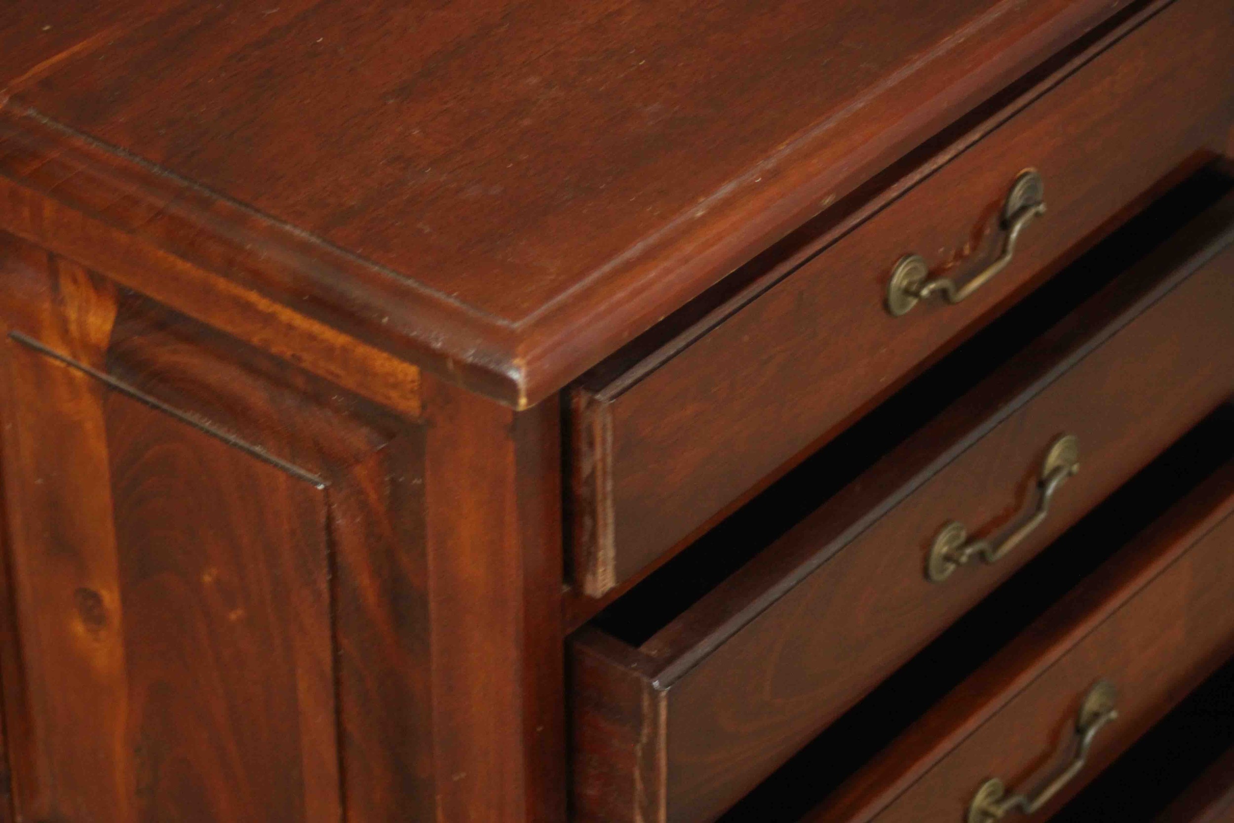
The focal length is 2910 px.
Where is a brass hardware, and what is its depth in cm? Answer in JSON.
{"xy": [946, 288], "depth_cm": 134.7}
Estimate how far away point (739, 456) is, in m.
1.28
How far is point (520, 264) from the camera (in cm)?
116.0
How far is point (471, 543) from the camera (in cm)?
121.0
